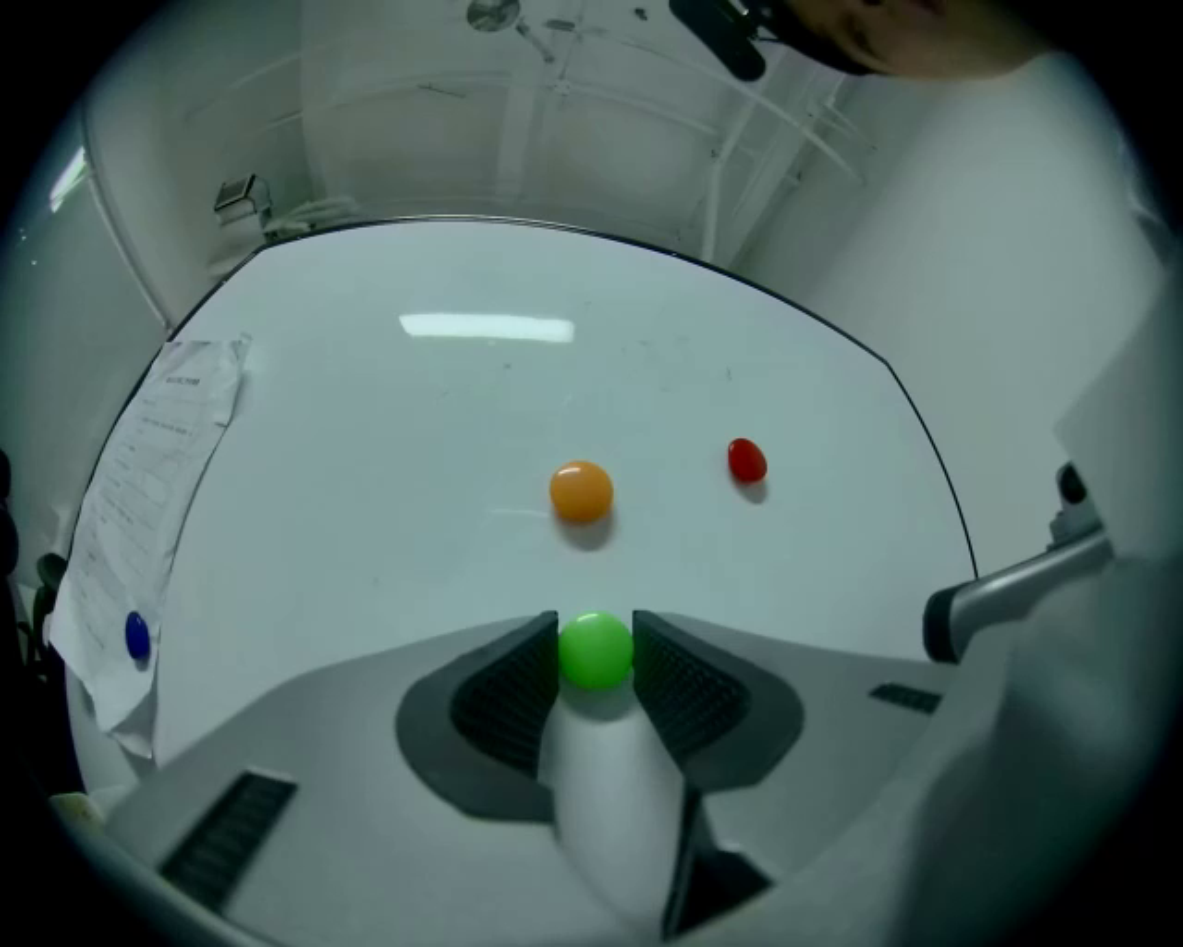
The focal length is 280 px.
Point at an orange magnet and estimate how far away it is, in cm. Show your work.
Location: (581, 492)
Edge pixels: (549, 491), (612, 491)
Size in the image = 612 − 549 = 63 px
Actual size ≈ 2.8 cm
Depth = focal length × actual size / size in the image = 280 × 2.8 / 63 = 12.4 cm
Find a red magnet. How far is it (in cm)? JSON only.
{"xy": [745, 459], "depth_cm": 15.4}
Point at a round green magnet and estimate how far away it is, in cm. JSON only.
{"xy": [597, 648], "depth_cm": 9.8}
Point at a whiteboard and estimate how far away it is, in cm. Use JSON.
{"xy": [463, 424], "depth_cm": 13.4}
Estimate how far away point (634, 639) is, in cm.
10.1
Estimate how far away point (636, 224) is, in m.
1.530
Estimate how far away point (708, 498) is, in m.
0.146
